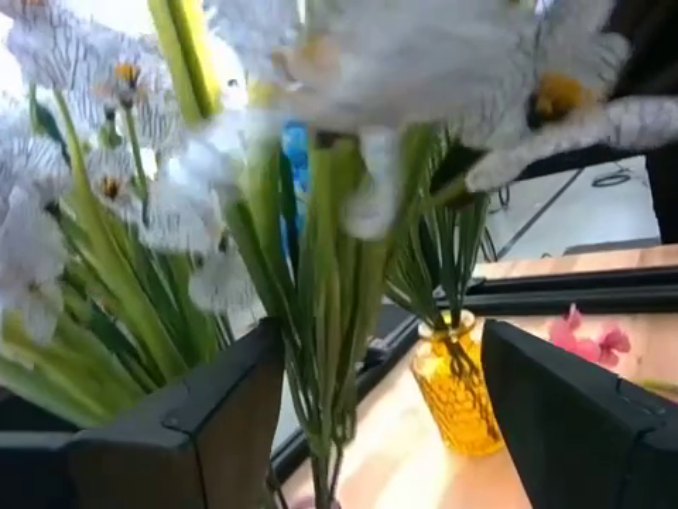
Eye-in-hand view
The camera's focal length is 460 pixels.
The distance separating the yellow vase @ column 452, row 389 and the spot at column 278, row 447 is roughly 18 cm.
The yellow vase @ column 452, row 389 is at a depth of 34 cm.
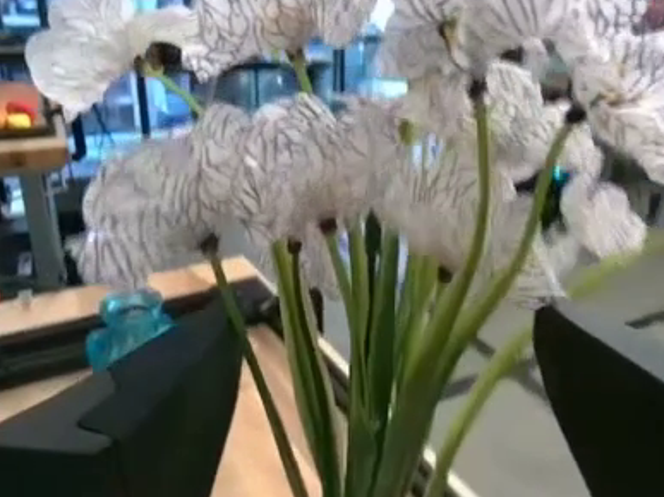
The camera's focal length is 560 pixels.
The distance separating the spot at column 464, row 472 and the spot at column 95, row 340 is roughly 135 cm.
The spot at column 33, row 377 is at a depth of 53 cm.
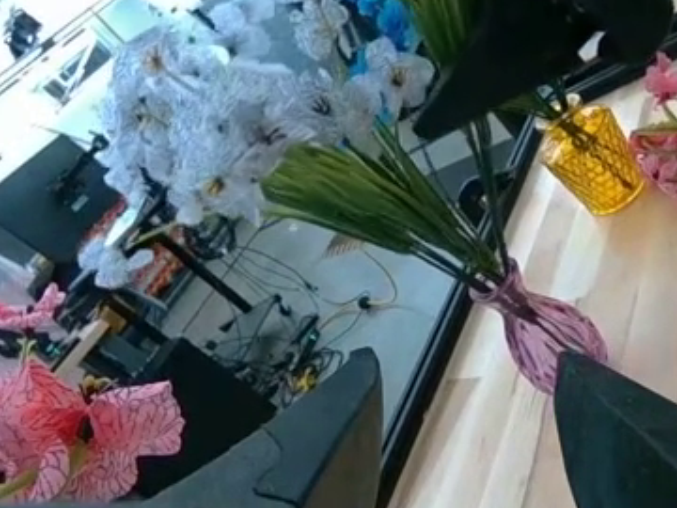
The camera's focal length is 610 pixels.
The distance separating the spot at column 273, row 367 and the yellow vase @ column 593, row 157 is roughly 290 cm.
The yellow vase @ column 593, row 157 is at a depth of 50 cm.
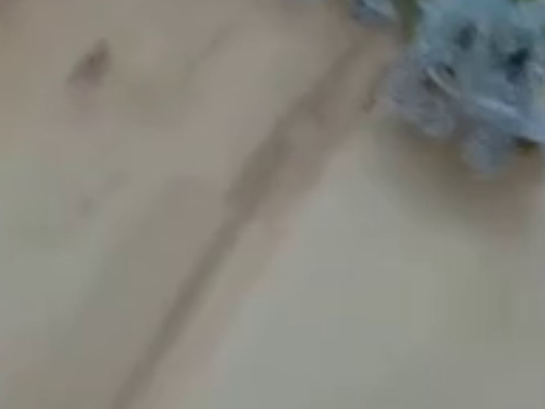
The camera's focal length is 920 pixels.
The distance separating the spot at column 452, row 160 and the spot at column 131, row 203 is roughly 10 cm.
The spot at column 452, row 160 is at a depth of 30 cm.
